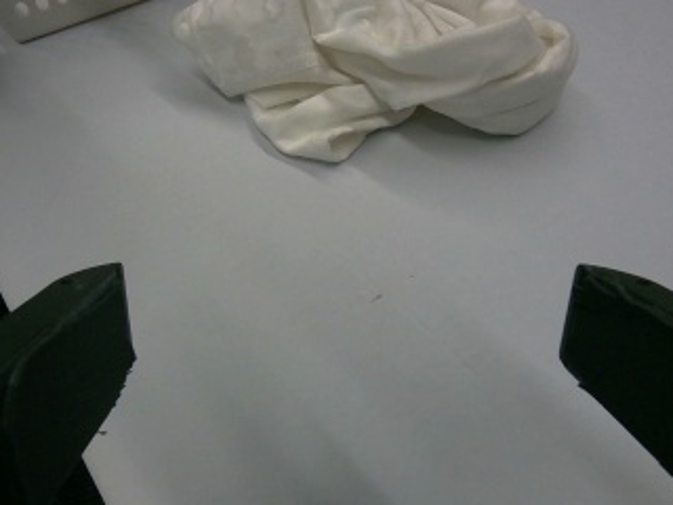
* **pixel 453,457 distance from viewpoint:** 5.8 inches.
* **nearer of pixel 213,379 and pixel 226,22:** Pixel 213,379.
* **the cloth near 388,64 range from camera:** 8.7 inches.
